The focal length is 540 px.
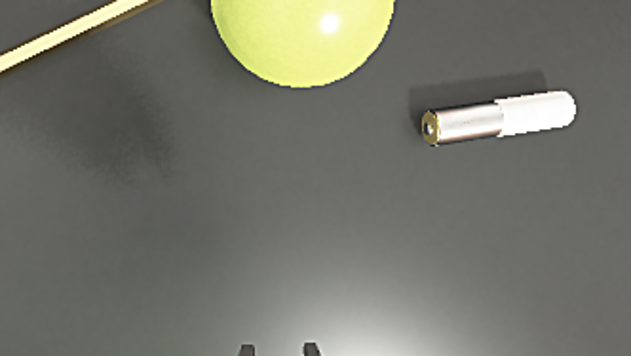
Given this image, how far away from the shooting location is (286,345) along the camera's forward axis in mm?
158

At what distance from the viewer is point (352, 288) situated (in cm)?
16.1

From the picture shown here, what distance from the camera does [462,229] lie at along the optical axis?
169 millimetres

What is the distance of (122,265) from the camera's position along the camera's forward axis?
14.1 cm

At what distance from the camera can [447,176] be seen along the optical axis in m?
0.17

